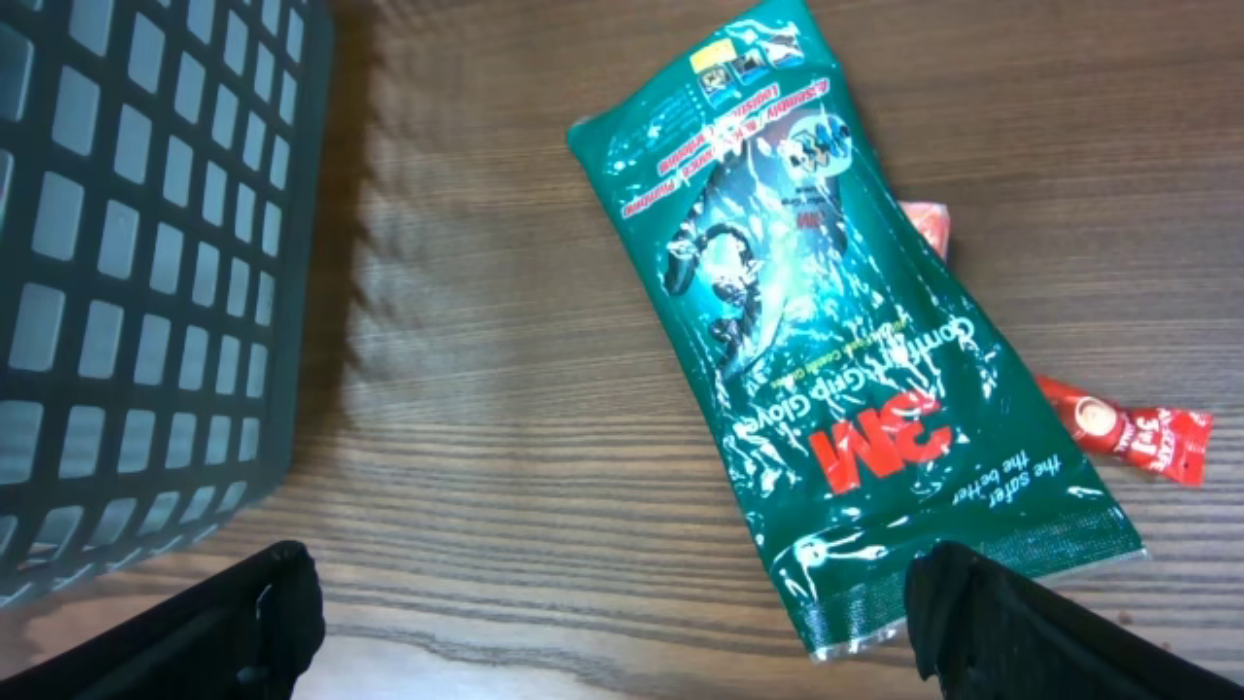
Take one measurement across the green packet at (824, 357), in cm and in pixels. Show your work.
Actual span ≈ 12.5 cm
Opposite edges: (712, 428), (951, 278)
Span in pixels = √((951 − 712)² + (428 − 278)²) = 282 px
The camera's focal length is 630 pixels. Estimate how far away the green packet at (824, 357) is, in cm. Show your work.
Depth = focal length × actual span / span in pixels = 630 × 12.5 / 282 = 27.9 cm
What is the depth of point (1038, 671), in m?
0.071
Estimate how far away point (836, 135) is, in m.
0.289
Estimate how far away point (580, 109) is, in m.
0.363
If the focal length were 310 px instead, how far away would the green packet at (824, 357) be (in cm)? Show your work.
Depth = focal length × actual span / span in pixels = 310 × 12.5 / 282 = 13.7 cm
